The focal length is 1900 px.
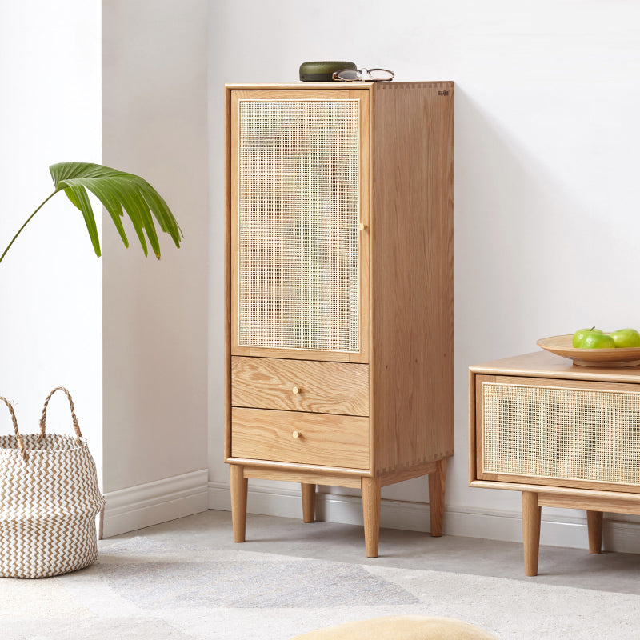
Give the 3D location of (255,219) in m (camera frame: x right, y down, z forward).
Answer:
(-0.19, -0.30, 5.57)

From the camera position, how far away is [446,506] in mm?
6021

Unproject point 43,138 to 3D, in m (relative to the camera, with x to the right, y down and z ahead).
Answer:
(-0.88, -0.58, 6.03)

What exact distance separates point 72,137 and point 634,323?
1838 mm

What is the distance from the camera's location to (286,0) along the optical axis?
6.36 metres

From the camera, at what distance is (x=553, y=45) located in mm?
5631

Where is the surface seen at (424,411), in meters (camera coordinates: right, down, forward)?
(0.31, 0.28, 5.72)

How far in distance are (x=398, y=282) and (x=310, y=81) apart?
650 millimetres

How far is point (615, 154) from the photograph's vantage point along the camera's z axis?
547cm

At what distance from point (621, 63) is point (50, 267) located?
1.91 m

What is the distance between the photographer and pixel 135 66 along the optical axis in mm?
6069

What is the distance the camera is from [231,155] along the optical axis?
5.62 metres

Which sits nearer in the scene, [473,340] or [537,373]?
[537,373]

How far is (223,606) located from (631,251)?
165cm

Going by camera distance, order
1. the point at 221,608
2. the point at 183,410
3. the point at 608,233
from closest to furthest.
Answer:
1. the point at 221,608
2. the point at 608,233
3. the point at 183,410

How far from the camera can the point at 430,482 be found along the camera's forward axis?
590 cm

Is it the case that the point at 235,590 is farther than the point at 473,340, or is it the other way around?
the point at 473,340

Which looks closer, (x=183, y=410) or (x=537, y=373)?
(x=537, y=373)

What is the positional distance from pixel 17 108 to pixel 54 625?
2.22m

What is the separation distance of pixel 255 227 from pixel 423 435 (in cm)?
81

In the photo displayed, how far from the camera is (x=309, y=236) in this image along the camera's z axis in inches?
215

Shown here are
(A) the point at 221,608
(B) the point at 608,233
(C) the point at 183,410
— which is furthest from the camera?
(C) the point at 183,410

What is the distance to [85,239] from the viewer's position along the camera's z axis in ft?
19.4
